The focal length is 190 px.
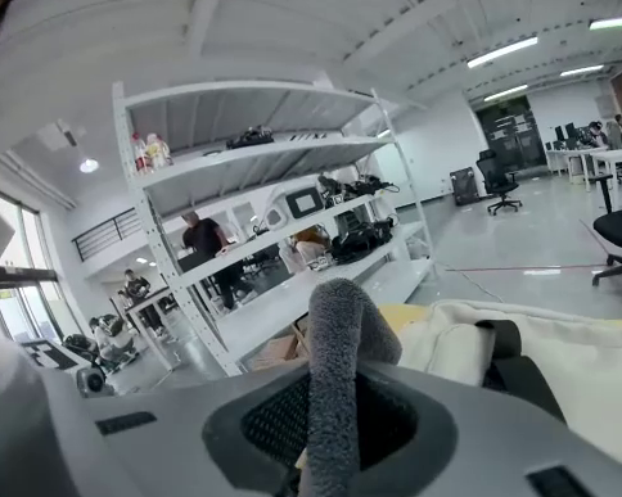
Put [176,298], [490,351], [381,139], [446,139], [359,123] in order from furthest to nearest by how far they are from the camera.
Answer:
[446,139]
[359,123]
[381,139]
[176,298]
[490,351]

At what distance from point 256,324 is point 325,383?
0.977m

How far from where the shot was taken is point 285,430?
0.200 ft

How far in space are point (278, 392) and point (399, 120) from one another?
6.248 metres

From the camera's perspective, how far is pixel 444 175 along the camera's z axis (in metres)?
4.148

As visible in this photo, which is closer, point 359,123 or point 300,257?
point 359,123

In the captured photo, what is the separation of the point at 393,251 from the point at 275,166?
1.684 metres

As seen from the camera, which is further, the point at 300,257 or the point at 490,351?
the point at 300,257

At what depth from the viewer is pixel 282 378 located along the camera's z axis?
0.071 meters

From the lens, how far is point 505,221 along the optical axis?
2.082 m

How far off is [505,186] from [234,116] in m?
4.031

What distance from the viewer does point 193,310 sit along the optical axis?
678 mm

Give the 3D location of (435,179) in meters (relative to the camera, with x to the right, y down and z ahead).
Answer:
(3.177, -1.882, 4.350)

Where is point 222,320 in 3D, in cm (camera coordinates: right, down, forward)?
(-58.1, 45.7, 117.6)

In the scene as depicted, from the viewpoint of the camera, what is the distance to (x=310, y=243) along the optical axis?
249.1cm

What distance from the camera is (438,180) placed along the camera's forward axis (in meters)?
4.282

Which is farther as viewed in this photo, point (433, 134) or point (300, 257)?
point (433, 134)

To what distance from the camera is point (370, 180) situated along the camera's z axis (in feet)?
5.492

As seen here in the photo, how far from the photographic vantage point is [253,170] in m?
1.167

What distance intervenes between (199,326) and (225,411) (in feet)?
2.590

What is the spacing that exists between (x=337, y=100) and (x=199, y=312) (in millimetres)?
1720

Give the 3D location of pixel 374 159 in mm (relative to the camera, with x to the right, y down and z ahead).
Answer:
(703, -1026, 2053)

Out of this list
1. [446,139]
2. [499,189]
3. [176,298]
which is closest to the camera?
[176,298]
